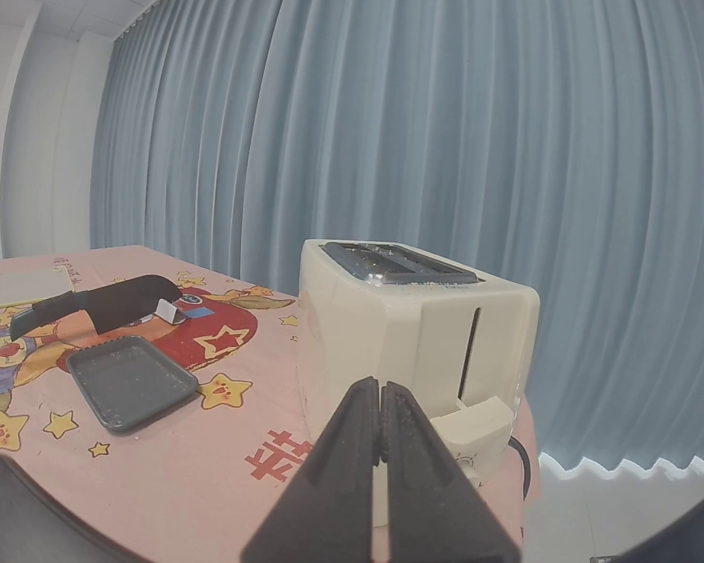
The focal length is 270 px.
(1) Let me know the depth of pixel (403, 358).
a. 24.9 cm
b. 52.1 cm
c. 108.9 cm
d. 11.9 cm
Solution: d
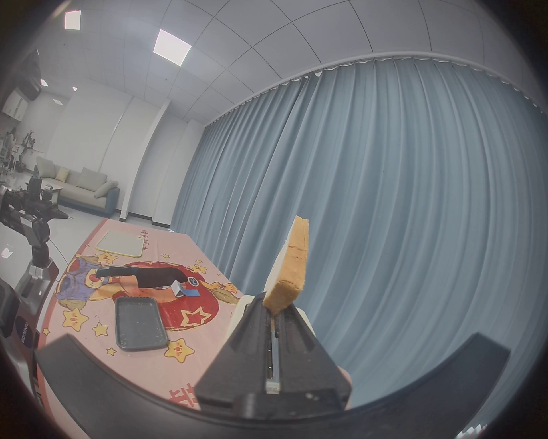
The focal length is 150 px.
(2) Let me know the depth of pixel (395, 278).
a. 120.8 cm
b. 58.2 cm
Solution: b
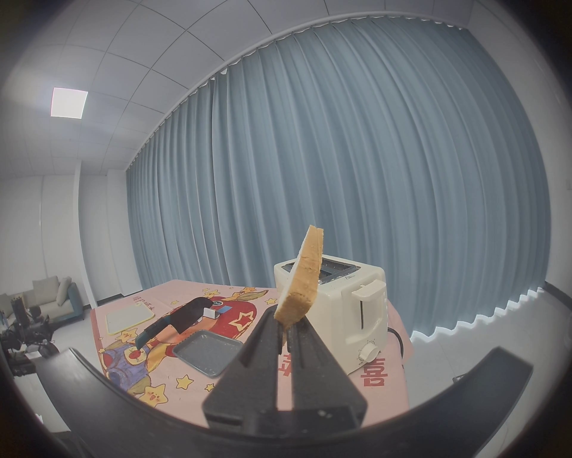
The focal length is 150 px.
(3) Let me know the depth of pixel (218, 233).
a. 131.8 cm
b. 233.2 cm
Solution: a
